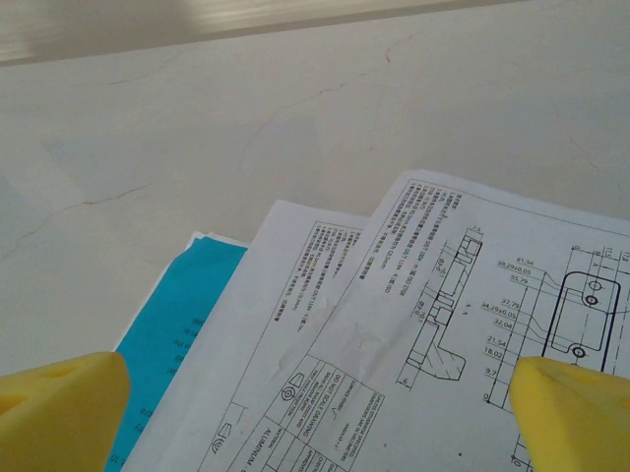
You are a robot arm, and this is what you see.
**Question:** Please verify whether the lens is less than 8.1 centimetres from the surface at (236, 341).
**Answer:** No

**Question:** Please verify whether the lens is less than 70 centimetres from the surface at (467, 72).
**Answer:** Yes

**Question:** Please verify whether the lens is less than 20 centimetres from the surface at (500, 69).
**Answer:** No

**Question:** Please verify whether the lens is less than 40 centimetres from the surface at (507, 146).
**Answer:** Yes

